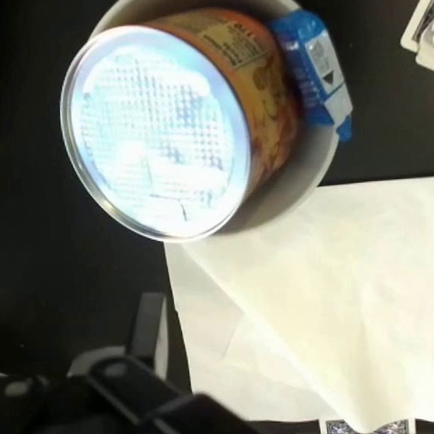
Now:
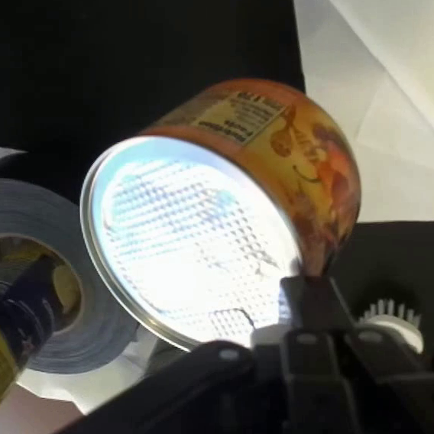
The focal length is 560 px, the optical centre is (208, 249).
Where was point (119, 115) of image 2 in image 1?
[12, 330]
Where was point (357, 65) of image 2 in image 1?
[220, 304]
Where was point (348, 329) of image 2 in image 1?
on the gripper
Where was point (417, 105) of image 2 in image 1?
[271, 337]
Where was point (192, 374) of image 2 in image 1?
on the gripper
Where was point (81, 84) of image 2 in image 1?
out of view
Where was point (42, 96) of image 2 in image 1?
out of view
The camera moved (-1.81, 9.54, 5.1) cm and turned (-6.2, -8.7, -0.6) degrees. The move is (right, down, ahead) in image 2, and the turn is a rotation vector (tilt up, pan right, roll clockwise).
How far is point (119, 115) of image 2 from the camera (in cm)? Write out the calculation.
In image 1: (12, 330)
Lens distortion: small
Corrected for the turn = (12, 330) rotated by (6.2, 8.7, 0.6) degrees = (104, 265)
Parallax in y = 265 − 115 = 150 px
Pixels from centre = 265 − 249 = 16 px
Depth = (focal length × move down − pixels from centre × move ahead) ÷ parallax = (560 × 9.54 − 16 × 5.1) ÷ 150 = (5342.4 − 81.6) ÷ 150 = 5260.8 ÷ 150 = 35.1 cm
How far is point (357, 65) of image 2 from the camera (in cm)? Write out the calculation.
In image 1: (220, 304)
Lens distortion: small
Corrected for the turn = (220, 304) rotated by (6.2, 8.7, 0.6) degrees = (306, 244)
Parallax in y = 244 − 65 = 179 px
Pixels from centre = 244 − 249 = -5 px
Depth = (focal length × move down − pixels from centre × move ahead) ÷ parallax = (560 × 9.54 − (-5) × 5.1) ÷ 179 = (5342.4 − (-25.5)) ÷ 179 = 5367.9 ÷ 179 = 30.0 cm
